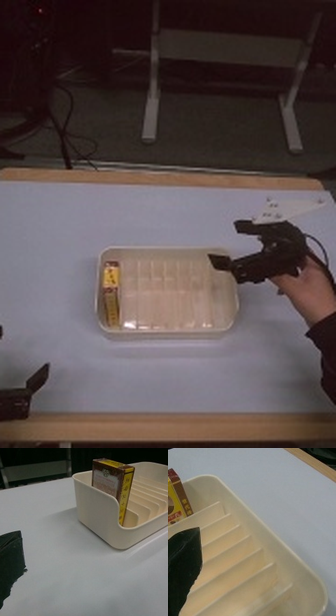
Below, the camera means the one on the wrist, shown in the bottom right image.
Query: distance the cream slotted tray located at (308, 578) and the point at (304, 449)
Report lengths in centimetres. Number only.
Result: 149.7
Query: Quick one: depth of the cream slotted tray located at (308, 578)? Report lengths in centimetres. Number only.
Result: 18.2
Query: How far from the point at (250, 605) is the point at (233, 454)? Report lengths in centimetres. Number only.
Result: 37.6
